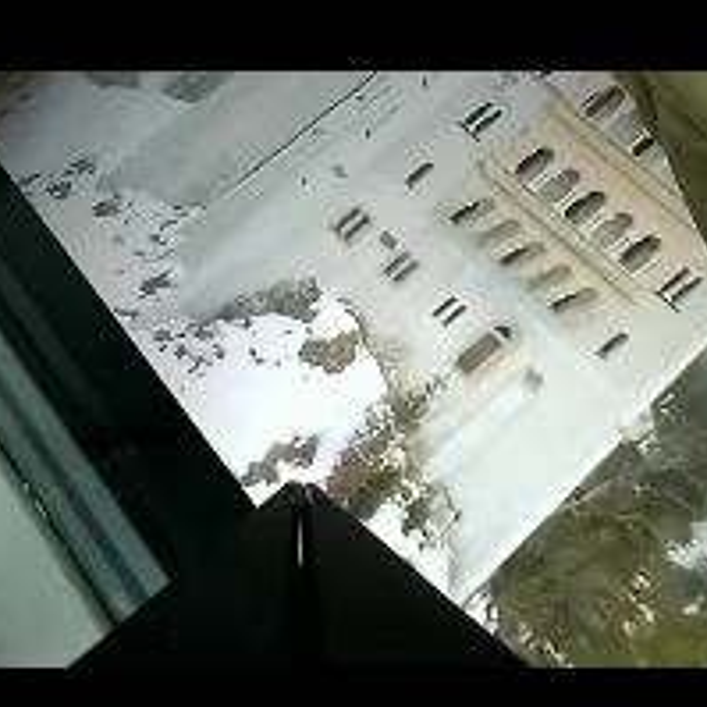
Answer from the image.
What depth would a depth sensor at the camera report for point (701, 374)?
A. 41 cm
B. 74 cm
A
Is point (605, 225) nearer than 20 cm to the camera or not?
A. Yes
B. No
B
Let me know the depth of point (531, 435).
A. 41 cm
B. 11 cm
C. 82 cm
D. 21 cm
A
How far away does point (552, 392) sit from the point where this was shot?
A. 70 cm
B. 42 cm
B
